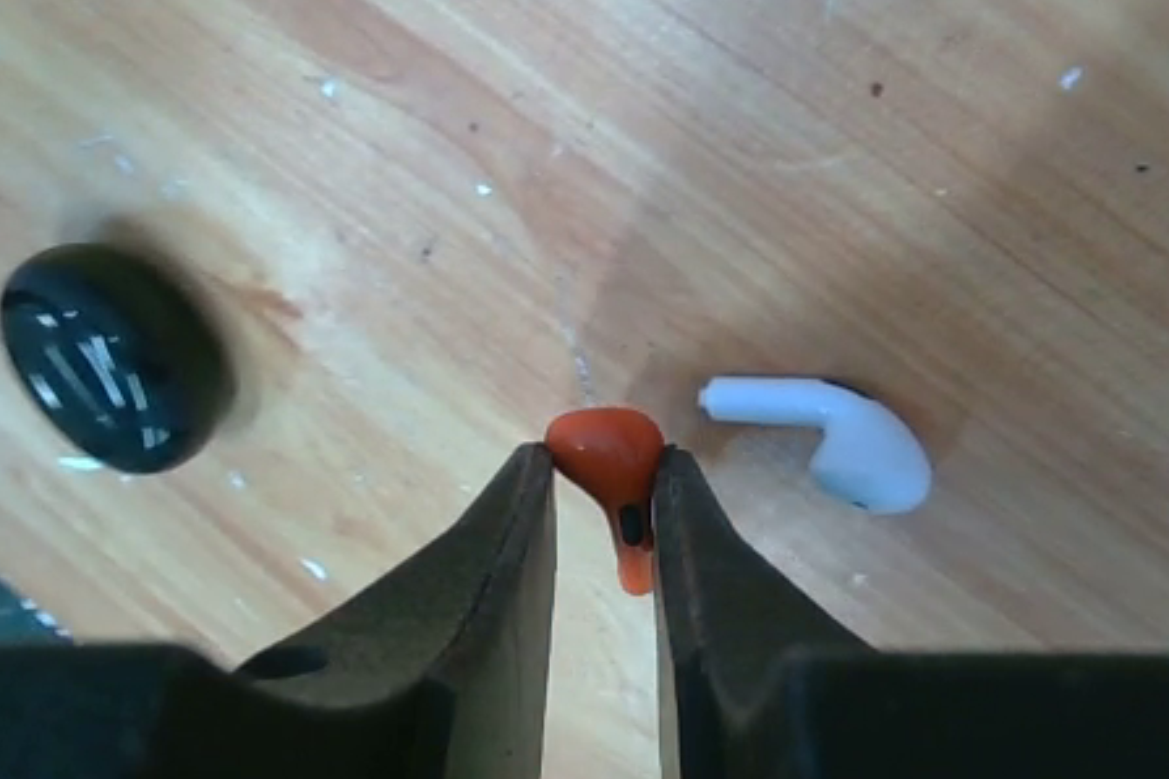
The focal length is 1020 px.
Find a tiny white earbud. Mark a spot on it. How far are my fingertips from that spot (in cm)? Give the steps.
Where the fingertips would meet: at (607, 475), depth ≈ 14.9 cm
Tiny white earbud: at (872, 464), depth ≈ 13.4 cm
Ahead = object depth - fingertip depth = 13.4 - 14.9 = -1.5 cm
Right of the fingertips ≈ 3.5 cm
Down from the fingertips ≈ -0.3 cm
Total distance = √(ahead² + right² + down²) = √((-1.5)² + 3.5² + (-0.3)²) = 3.8 cm
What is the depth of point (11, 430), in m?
0.268
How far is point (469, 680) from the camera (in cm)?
7.0
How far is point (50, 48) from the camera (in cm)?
18.0
